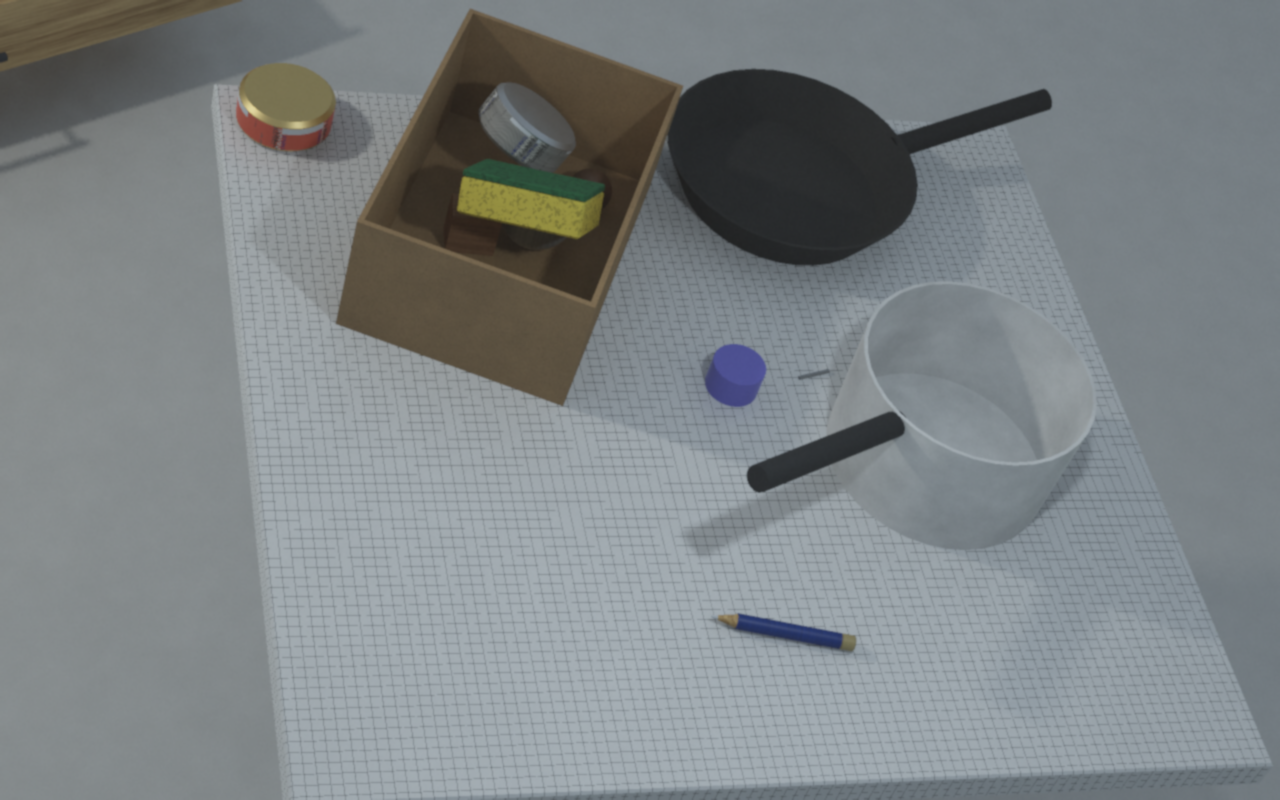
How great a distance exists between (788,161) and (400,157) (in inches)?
17.21

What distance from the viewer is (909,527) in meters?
1.88

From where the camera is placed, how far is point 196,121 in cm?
294.9

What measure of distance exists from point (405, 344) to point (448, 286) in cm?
8.4

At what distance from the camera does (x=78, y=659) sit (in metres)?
2.38

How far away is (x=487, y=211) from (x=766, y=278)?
29.4cm

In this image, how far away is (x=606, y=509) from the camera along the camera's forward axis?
1.83m

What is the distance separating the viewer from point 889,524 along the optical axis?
188.3 centimetres

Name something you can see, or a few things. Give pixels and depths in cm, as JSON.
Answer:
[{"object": "can", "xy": [285, 107], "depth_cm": 199.4}, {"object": "sponge", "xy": [530, 198], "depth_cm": 187.5}]

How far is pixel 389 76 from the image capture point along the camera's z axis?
309.6cm

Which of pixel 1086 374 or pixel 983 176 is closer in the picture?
pixel 1086 374

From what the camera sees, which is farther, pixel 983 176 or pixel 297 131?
pixel 983 176

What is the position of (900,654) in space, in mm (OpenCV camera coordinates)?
(205, 201, 1801)

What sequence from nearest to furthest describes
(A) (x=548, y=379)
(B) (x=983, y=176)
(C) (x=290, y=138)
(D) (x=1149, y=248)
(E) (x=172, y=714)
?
(A) (x=548, y=379) < (C) (x=290, y=138) < (B) (x=983, y=176) < (E) (x=172, y=714) < (D) (x=1149, y=248)

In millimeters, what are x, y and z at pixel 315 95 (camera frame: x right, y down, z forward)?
(-286, -268, 2014)

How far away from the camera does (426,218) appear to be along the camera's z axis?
1992 mm

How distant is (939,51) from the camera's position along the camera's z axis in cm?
343.0

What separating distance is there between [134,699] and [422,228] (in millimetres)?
683
